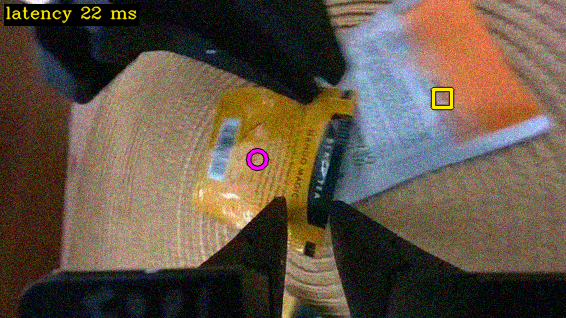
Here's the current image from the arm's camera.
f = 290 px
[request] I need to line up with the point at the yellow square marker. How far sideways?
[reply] 4.6 cm to the right.
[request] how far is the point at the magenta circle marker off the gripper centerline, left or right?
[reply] 2.3 cm to the left.
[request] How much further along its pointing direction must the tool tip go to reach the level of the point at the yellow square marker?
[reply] 0.7 cm.
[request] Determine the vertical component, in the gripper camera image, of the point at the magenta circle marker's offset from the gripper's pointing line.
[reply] 1.3 cm up.
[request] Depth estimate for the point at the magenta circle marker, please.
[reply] 12.8 cm.
